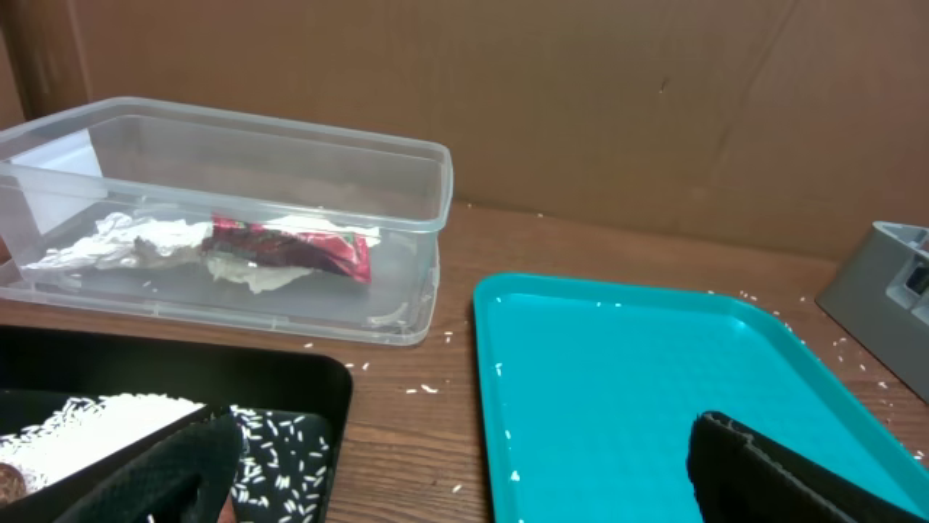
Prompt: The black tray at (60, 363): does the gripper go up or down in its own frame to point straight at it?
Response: Down

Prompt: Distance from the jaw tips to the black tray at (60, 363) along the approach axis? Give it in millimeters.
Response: About 143 mm

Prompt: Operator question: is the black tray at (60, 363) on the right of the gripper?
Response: No

